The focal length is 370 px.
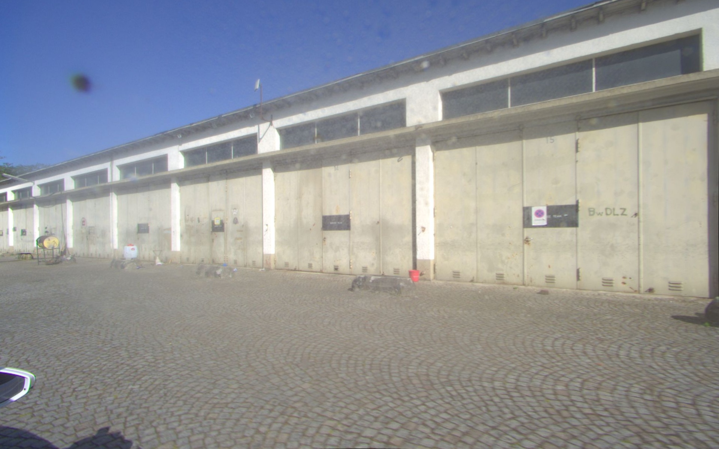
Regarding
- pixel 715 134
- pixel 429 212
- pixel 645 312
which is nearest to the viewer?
pixel 645 312

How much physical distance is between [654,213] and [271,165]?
35.5 ft

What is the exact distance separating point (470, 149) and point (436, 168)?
3.16 ft

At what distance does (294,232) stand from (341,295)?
205 inches

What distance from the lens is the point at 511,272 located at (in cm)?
863

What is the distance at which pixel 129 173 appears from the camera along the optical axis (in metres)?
20.0

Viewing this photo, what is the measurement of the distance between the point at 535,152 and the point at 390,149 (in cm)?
379

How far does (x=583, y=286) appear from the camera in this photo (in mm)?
7844

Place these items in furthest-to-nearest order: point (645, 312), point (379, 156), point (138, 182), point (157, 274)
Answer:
point (138, 182)
point (157, 274)
point (379, 156)
point (645, 312)

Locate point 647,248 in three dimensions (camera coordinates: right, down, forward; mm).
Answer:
(5679, 329, 7262)

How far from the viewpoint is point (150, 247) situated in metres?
17.9

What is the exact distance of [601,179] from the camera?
767 cm

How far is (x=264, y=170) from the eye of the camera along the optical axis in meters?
13.2

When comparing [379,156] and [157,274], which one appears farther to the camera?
[157,274]

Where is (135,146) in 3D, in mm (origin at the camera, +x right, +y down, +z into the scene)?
(-10954, -3983, 17933)

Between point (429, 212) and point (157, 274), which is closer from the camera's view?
point (429, 212)

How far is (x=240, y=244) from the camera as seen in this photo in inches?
556

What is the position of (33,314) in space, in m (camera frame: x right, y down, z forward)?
(-6.01, 1.47, 6.78)

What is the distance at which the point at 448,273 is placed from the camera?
9.50 m

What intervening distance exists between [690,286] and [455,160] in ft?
17.3

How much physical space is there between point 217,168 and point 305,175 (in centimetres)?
458

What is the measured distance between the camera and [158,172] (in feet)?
57.3
